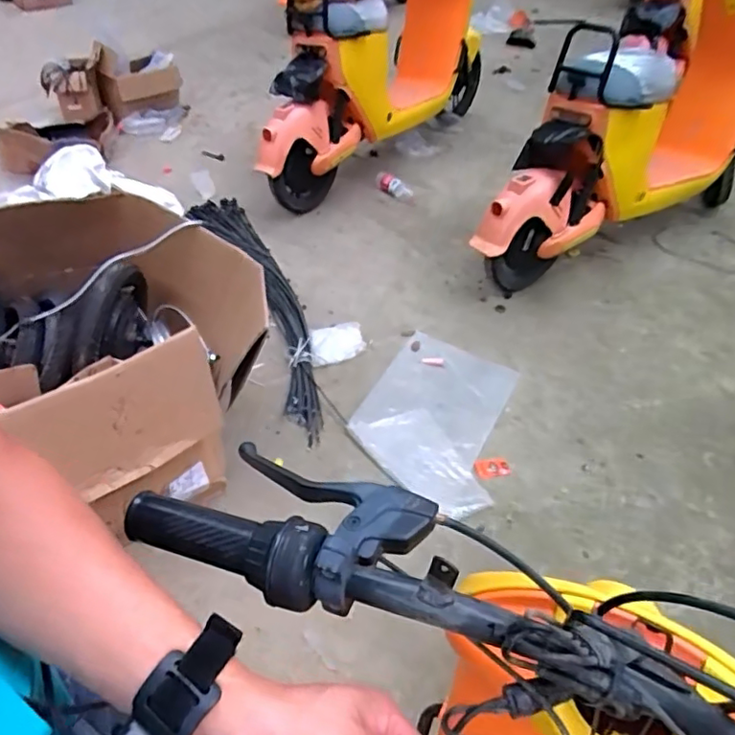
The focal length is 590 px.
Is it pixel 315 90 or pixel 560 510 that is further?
pixel 315 90

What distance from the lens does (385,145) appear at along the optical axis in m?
2.722

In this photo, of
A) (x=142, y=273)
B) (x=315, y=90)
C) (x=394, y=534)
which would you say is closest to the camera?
(x=394, y=534)

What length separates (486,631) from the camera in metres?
0.337

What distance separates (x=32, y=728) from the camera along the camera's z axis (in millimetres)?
294

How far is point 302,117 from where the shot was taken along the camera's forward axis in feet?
6.795

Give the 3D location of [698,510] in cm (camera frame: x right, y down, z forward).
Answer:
(86.7, 38.2, 164.2)

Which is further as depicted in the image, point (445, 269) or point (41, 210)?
point (445, 269)

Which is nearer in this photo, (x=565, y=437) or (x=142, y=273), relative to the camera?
(x=142, y=273)

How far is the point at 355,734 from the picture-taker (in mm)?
298

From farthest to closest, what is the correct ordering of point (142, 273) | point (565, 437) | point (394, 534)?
point (565, 437) → point (142, 273) → point (394, 534)

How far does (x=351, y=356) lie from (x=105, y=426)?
932 millimetres

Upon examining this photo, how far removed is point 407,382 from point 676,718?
1520 millimetres

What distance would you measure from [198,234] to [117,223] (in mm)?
256

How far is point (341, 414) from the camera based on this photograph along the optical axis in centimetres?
168.9

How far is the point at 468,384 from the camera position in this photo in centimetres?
188.6

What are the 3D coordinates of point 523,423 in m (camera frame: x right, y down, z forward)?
(0.453, 0.167, 1.791)

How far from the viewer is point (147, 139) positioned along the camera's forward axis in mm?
2572

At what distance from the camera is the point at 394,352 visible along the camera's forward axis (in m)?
1.968

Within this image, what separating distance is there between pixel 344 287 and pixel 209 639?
1809 millimetres

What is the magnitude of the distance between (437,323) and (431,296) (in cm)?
13.8

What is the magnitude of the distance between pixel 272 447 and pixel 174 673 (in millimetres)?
1426

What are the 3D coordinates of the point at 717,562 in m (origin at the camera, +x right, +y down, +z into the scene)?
(0.868, 0.491, 1.551)
